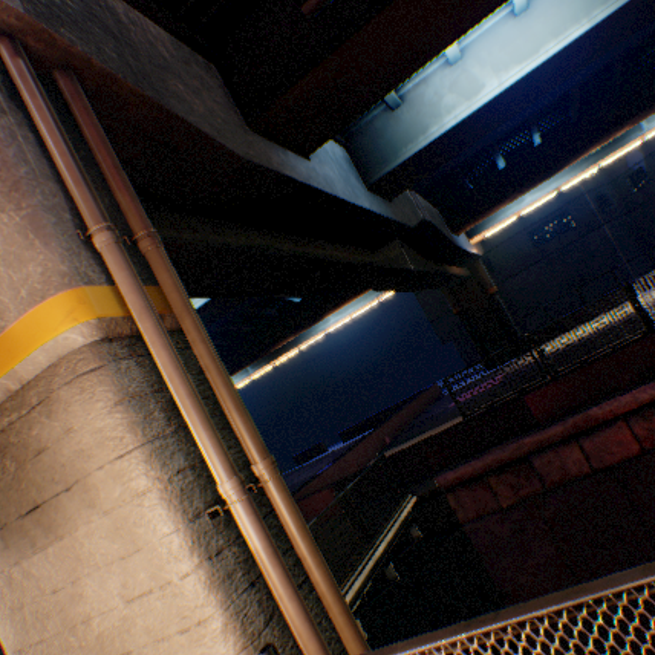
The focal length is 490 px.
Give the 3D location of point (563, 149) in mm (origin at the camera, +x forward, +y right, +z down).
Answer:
(20826, 10527, -7871)

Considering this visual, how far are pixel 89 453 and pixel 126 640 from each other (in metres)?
1.75

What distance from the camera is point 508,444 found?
11.5 meters

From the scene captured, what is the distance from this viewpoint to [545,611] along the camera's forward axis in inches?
52.6

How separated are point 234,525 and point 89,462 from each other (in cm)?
141

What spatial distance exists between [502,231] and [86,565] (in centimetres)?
4250

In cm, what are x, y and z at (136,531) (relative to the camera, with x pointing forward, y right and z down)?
(446, -163, 180)

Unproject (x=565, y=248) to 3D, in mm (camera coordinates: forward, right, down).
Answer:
(39681, 20330, -6669)

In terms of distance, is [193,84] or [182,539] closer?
[182,539]

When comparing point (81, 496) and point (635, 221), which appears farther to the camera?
point (635, 221)

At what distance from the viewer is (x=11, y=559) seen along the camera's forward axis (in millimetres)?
5218

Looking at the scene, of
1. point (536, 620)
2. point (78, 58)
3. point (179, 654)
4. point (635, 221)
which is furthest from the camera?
point (635, 221)

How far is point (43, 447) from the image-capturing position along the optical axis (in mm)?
4867

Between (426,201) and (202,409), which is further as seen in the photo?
(426,201)

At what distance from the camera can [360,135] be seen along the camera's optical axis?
13268 mm

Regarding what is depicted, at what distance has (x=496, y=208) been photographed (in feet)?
77.1

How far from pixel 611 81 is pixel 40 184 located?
21860 mm

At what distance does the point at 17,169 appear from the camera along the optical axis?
4878 mm

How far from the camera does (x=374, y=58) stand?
325 inches

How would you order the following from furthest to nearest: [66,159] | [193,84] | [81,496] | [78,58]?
1. [193,84]
2. [78,58]
3. [66,159]
4. [81,496]

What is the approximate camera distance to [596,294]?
38866mm

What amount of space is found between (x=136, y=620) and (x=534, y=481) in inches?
383

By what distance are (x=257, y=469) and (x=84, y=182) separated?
323cm
